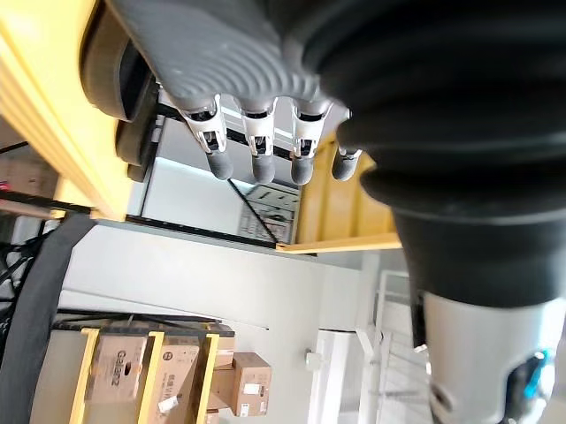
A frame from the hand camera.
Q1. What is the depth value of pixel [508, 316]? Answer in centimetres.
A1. roughly 4.9 centimetres

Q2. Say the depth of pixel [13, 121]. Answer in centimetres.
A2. roughly 27.8 centimetres

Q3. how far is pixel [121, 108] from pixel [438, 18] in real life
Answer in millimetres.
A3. roughly 403 millimetres

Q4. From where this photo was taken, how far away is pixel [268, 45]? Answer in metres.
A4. roughly 0.063 metres

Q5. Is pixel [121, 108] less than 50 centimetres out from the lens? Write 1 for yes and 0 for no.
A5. 1

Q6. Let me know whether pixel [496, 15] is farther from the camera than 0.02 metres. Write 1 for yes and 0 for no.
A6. 1

